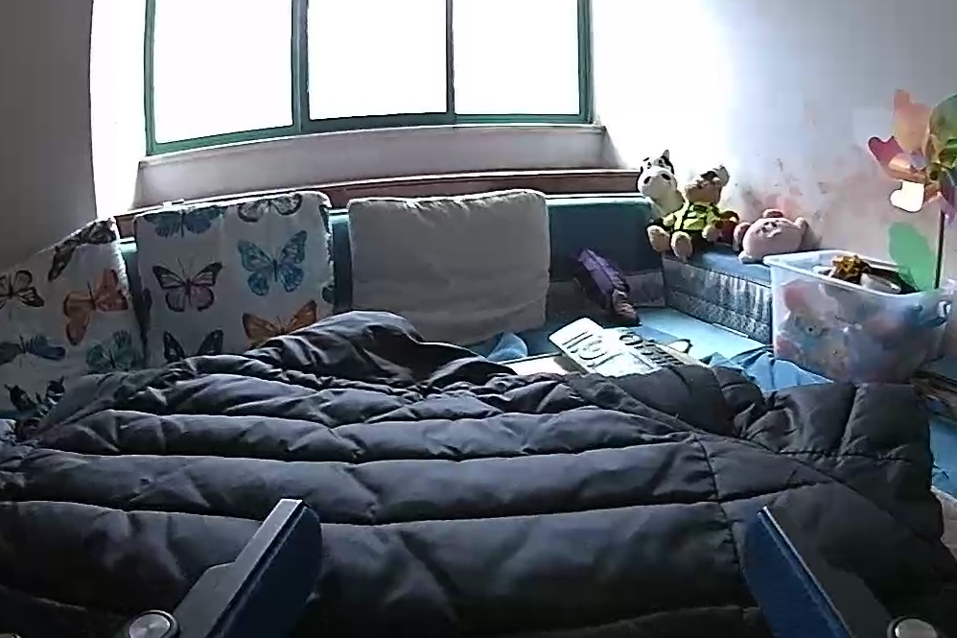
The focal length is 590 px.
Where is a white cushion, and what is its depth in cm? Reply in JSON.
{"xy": [459, 265], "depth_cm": 219.3}
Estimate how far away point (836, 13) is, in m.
1.49
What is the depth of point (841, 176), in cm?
165.4
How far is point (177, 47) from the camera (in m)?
2.62
